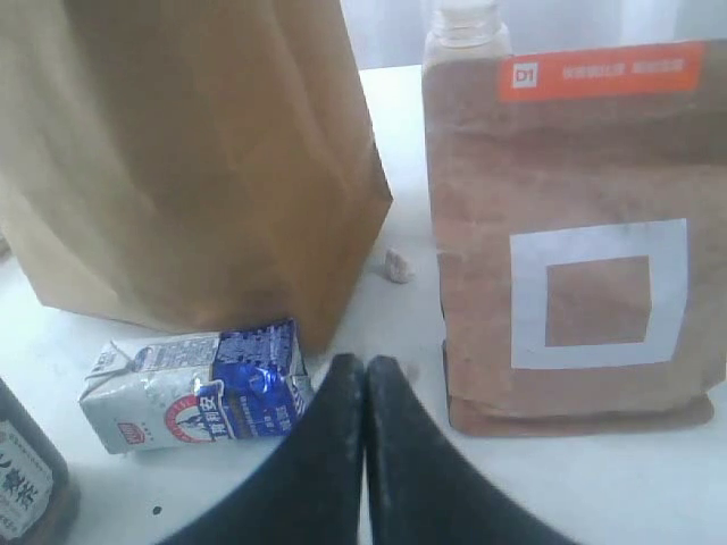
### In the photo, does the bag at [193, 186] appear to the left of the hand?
yes

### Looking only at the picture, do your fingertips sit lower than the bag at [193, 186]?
yes

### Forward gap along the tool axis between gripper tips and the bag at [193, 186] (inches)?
5.7

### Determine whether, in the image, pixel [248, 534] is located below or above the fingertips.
below

